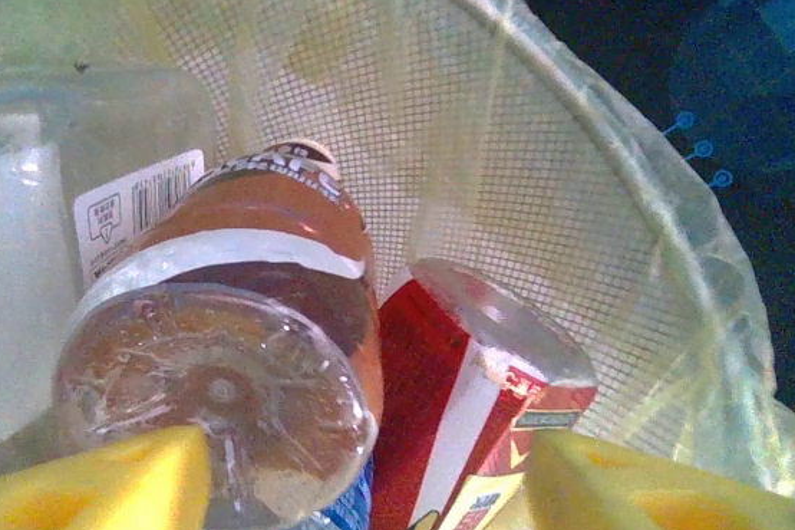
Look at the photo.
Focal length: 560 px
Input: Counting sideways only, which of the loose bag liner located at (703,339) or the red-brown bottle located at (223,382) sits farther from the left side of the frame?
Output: the loose bag liner
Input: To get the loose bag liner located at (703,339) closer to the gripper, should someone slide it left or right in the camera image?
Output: left
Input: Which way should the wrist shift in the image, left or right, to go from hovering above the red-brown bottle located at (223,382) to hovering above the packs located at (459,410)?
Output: right
